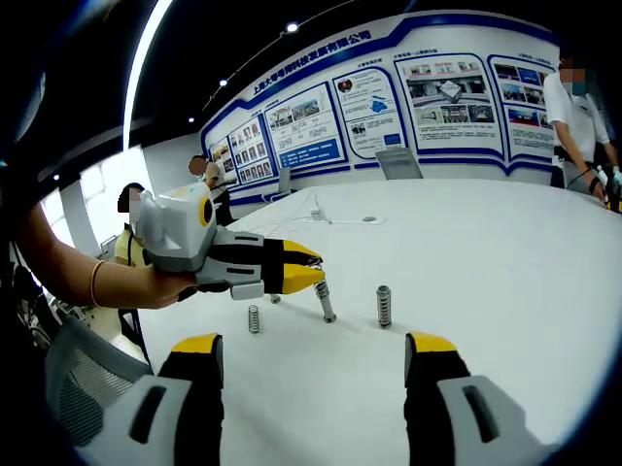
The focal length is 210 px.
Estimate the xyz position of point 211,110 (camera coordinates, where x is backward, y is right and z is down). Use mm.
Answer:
(-3224, -2146, -2714)

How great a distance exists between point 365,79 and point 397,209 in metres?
1.964

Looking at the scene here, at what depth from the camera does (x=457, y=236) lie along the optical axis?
0.352m

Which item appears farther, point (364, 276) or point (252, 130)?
point (252, 130)

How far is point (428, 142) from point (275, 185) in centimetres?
235.3

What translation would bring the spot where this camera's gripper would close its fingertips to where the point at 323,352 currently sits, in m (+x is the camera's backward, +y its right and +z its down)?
(-0.084, 0.006, 0.067)

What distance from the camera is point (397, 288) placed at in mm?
276

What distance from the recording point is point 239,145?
3.230 meters

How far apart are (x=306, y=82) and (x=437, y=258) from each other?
2.660 meters

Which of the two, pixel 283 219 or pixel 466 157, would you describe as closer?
pixel 283 219

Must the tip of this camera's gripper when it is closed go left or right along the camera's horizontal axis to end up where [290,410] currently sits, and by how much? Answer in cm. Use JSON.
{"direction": "left", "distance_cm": 2.8}

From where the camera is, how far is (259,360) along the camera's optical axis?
0.213 metres

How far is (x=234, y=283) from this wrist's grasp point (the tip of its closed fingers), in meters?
0.090

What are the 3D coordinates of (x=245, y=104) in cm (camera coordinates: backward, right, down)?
(-270.4, -114.5, -225.7)

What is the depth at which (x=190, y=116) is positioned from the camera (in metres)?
3.102

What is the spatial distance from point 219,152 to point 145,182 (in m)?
1.781

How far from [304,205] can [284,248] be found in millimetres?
688

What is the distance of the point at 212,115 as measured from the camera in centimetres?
329.4

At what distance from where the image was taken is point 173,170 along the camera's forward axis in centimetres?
356.5

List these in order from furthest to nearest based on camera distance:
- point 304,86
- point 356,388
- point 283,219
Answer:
point 304,86 > point 283,219 > point 356,388

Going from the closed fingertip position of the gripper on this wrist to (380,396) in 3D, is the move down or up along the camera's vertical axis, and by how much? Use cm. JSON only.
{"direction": "down", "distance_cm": 8.3}

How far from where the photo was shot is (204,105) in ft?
10.219

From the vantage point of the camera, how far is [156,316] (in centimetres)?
33.3

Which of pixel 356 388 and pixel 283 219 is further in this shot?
pixel 283 219

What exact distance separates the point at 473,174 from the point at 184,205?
2.238m

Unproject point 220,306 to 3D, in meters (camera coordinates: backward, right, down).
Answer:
(-0.336, -0.174, 0.122)

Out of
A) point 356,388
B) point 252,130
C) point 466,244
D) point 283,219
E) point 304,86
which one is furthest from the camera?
point 252,130
